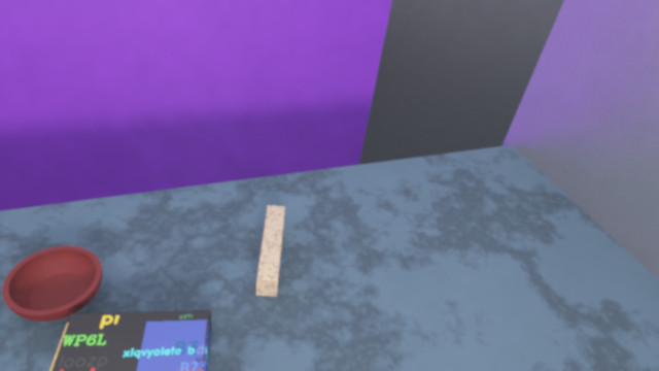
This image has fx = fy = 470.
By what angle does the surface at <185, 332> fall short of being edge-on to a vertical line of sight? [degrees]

90

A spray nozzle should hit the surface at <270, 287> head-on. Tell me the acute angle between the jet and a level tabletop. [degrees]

0

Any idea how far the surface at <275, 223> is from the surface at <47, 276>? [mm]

154

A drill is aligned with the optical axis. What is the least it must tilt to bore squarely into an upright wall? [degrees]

39

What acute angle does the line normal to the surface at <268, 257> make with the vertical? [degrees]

0

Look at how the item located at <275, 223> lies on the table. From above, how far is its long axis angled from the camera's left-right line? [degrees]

90

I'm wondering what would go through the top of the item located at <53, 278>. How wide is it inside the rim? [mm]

48

